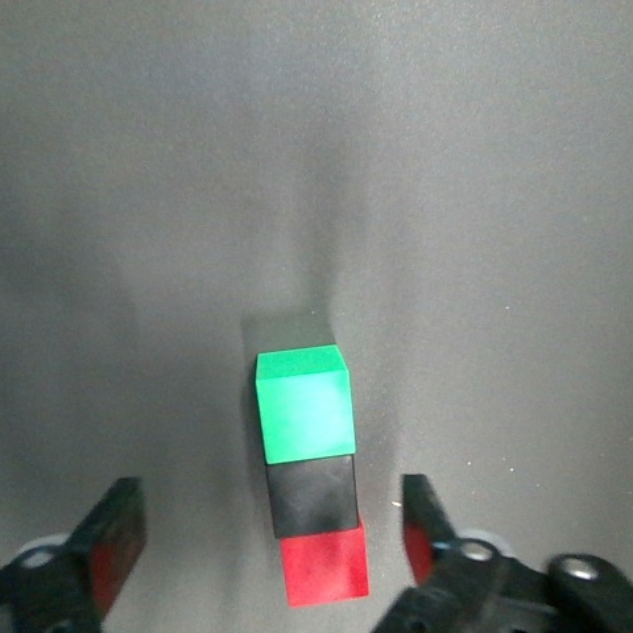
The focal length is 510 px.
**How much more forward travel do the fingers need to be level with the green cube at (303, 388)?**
25 millimeters

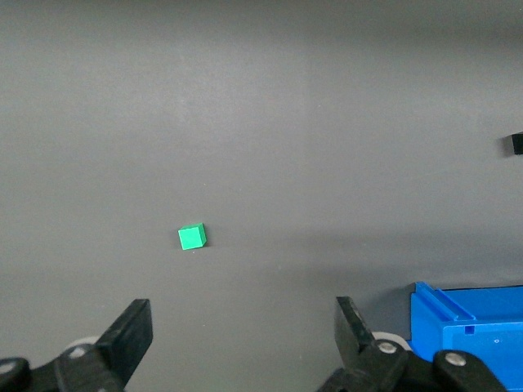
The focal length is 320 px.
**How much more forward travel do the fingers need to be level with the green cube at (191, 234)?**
371 millimeters

